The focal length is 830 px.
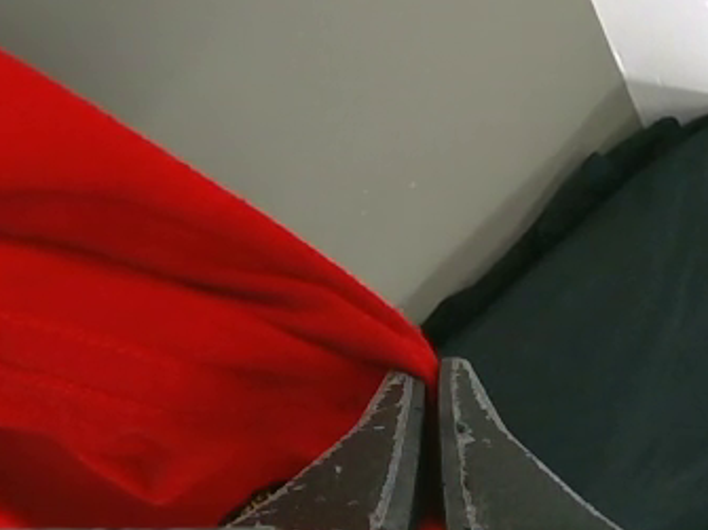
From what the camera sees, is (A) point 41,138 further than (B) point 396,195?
No

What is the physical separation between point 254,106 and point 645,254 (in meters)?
0.201

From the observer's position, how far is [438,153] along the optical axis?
0.370m

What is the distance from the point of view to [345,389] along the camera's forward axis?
0.594 ft

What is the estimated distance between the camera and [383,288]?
36.4 cm

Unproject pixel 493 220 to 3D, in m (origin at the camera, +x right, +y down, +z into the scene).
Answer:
(0.068, -0.022, 0.400)

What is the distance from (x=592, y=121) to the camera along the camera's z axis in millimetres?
434

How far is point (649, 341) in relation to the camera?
0.405 m

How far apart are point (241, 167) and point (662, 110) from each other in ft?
0.829

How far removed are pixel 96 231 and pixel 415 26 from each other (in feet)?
0.689

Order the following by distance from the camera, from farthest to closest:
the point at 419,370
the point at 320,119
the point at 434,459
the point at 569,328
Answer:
the point at 569,328, the point at 320,119, the point at 419,370, the point at 434,459

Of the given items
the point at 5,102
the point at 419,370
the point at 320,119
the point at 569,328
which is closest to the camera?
the point at 419,370

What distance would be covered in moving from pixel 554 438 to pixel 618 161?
0.146 metres

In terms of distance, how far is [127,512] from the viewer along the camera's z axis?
0.621 ft

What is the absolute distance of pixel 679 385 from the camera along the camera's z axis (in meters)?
0.431

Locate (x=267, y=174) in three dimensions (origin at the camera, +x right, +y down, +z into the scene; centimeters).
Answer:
(-3.2, -3.4, 31.9)

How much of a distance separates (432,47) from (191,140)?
0.119 metres

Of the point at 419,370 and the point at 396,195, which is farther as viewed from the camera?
the point at 396,195

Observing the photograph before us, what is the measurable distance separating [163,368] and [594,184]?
0.277 meters

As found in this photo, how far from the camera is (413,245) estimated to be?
370mm

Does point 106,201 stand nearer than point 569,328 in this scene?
Yes

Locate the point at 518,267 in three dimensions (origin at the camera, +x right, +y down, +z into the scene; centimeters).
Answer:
(7.7, 0.1, 38.0)

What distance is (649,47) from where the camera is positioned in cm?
41.4
